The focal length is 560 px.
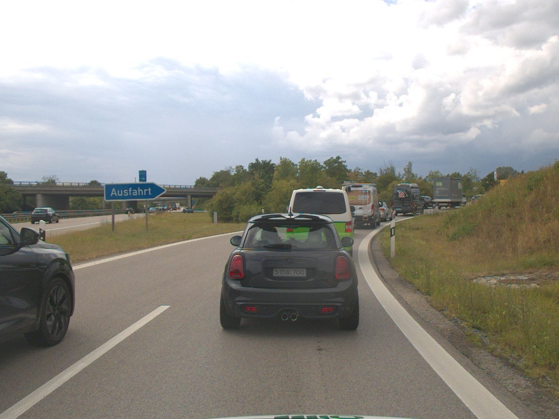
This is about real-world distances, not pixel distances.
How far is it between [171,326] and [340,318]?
2146 mm

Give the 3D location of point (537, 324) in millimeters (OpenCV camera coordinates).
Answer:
(2935, 1250, 6384)

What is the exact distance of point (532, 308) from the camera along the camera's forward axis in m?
7.53

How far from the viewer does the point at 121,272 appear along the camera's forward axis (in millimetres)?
12901

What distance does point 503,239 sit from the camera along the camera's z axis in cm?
1832

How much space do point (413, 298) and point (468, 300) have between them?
5.15ft

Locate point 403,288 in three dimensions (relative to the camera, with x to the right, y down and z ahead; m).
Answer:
(2.42, 1.49, 11.03)

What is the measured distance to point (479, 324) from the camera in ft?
24.4

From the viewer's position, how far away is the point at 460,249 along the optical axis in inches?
822

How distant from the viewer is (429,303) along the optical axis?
935 centimetres

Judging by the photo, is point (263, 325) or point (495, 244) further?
point (495, 244)

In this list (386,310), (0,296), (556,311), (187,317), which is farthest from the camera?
(556,311)

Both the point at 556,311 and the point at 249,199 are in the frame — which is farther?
the point at 249,199

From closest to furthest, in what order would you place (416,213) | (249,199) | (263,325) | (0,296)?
(0,296) < (263,325) < (416,213) < (249,199)

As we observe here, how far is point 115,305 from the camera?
343 inches

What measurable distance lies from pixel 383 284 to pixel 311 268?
475 centimetres

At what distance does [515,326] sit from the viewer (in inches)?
281

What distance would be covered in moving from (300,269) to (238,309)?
86cm

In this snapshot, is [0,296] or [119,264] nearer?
[0,296]

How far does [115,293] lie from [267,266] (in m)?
4.31

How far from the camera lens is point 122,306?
28.4 feet

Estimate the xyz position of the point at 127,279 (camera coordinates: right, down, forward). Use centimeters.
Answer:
(-314, 138, 1172)

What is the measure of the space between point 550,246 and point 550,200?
455cm
